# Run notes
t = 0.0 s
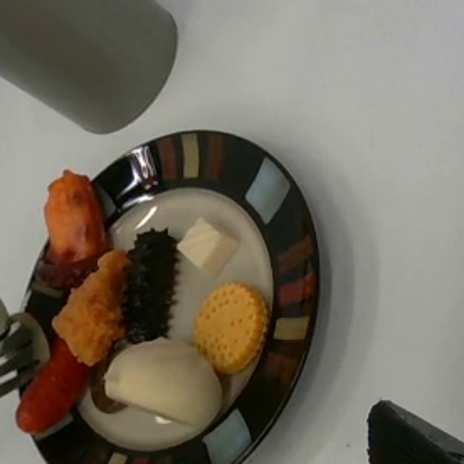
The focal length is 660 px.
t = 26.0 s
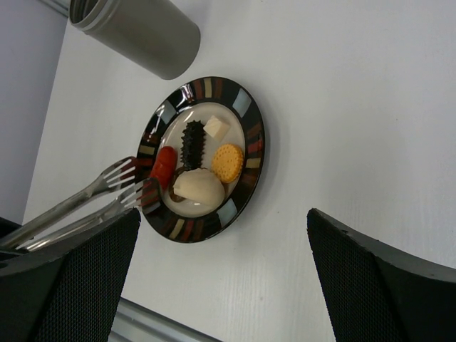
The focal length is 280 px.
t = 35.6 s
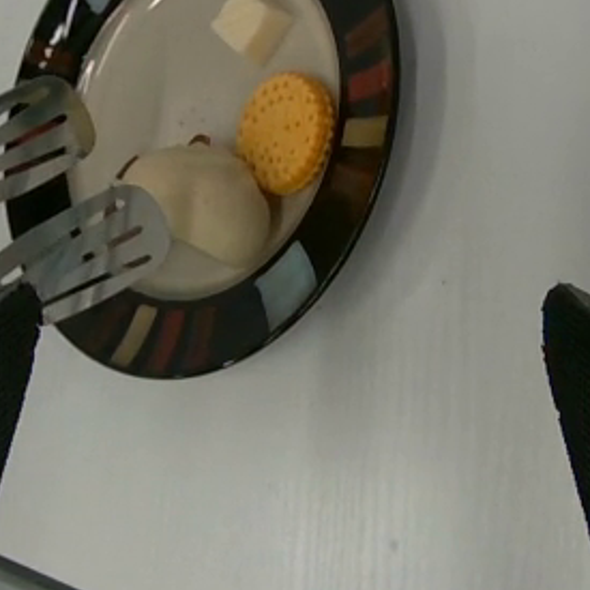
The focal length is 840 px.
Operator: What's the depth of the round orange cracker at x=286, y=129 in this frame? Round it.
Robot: 13 inches
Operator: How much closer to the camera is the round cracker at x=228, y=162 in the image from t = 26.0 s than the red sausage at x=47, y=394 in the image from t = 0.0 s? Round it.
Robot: 2 inches
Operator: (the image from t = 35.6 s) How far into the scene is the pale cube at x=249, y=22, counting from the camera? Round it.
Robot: 14 inches
